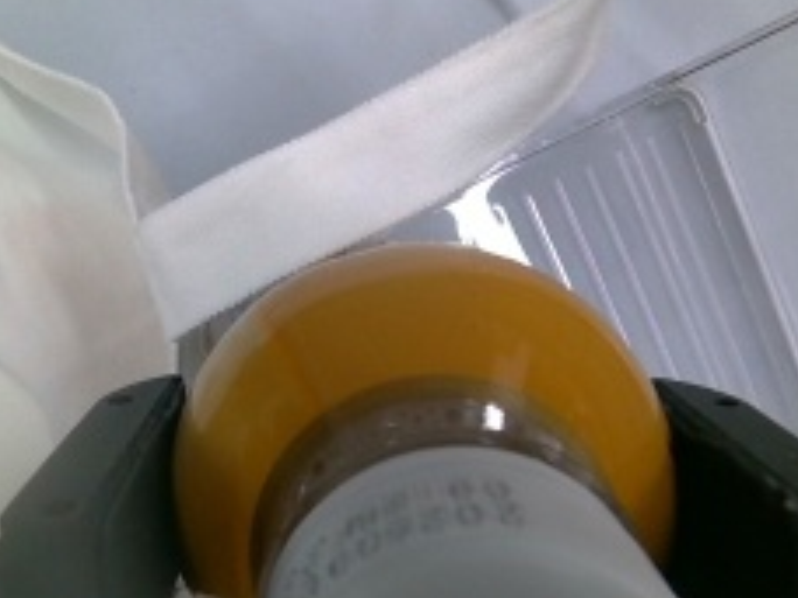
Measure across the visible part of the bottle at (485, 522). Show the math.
Physical span ≈ 5.6 cm
Edge pixels: (184, 525), (670, 521)
Span in the image = sqrt((670 - 184)^2 + (525 - 521)^2) = 486 px
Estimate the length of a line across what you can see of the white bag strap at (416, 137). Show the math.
Physical span ≈ 10.7 cm
Edge pixels: (151, 288), (596, 36)
Span in the image = sqrt((596 - 151)^2 + (288 - 36)^2) = 511 px
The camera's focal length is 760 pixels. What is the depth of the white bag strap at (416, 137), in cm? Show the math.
Depth = focal length * physical span / span in the image = 760 * 10.7 / 511 = 15.9 cm
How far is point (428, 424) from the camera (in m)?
0.07
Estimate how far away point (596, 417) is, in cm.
8.3
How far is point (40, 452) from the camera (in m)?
0.25
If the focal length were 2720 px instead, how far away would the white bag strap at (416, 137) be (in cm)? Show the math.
Depth = focal length * physical span / span in the image = 2720 * 10.7 / 511 = 57.0 cm
